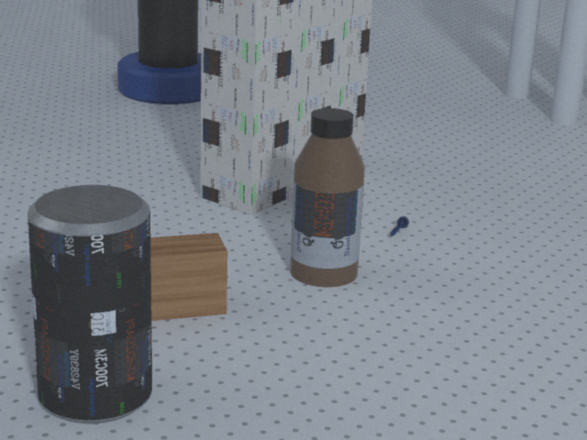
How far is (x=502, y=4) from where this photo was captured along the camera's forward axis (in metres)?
1.793

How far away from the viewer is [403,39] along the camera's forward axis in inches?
60.21

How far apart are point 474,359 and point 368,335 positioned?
7.2 cm

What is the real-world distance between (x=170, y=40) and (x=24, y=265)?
1.481 ft

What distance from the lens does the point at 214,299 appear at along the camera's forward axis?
2.436ft

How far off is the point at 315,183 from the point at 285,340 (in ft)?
0.381

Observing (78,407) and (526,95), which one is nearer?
(78,407)

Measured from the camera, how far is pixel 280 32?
2.889 feet

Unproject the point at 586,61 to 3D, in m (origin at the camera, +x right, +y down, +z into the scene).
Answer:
(0.343, -0.185, 1.288)

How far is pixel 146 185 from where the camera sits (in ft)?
3.181

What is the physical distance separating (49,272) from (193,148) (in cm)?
49.4

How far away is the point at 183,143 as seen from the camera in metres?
1.080

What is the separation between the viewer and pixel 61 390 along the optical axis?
2.002ft

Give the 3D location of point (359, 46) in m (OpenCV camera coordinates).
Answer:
(0.059, -0.154, 0.977)

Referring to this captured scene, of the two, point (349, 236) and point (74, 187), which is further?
point (349, 236)

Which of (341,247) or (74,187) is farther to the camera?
(341,247)

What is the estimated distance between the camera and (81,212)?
0.589 m
